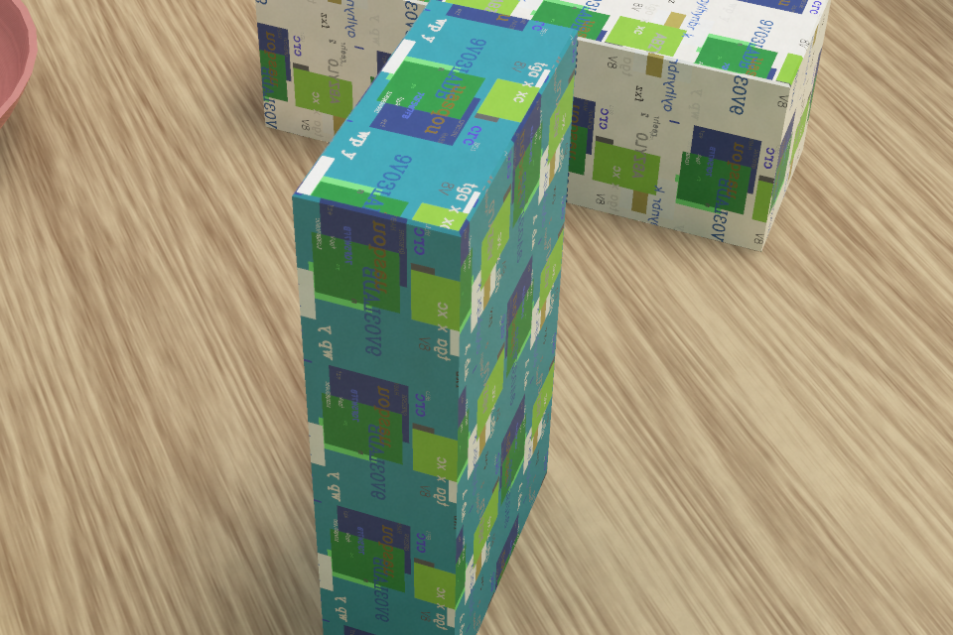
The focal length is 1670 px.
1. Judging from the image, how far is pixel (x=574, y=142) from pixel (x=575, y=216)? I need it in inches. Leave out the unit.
1.2
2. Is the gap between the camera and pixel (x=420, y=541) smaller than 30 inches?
yes
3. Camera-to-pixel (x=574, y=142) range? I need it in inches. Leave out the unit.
24.0
